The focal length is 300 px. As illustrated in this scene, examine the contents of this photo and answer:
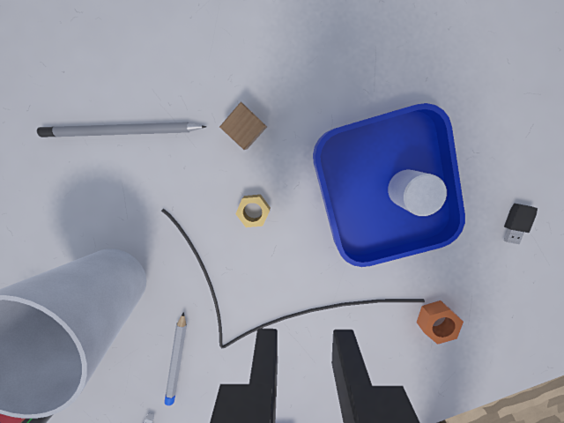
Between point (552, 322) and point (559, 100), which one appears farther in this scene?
point (552, 322)

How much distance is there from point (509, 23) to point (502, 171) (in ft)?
0.378

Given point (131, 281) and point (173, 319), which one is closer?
point (131, 281)

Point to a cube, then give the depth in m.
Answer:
[242, 126], 0.225 m

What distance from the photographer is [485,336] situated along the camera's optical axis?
29.4 cm

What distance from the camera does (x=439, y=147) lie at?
24.9 cm

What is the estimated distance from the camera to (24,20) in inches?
9.13

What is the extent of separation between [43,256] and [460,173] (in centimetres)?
38.6

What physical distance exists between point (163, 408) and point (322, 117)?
33.9 cm

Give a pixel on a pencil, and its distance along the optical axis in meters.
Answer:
(175,360), 0.292 meters

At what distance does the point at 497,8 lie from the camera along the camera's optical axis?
228mm

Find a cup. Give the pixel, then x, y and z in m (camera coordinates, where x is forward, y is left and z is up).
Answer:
(46, 346), at (0.228, 0.182, -0.104)

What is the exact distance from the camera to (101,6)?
229mm

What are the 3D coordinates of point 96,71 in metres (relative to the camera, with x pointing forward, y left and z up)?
(0.240, 0.150, 0.113)

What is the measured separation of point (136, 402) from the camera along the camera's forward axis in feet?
1.036

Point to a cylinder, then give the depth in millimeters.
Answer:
(417,192), 221 millimeters

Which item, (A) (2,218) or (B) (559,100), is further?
(A) (2,218)

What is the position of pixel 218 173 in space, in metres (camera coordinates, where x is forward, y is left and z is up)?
(0.259, 0.056, 0.033)

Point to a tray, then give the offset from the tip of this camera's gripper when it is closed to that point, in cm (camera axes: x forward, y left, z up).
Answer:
(370, 174), offset (9.6, -6.4, 10.3)

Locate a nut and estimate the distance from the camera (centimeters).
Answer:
[248, 218], 25.9 centimeters

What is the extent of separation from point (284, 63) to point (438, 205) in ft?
0.538

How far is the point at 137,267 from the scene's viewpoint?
27.1 cm

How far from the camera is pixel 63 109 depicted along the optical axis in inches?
9.73
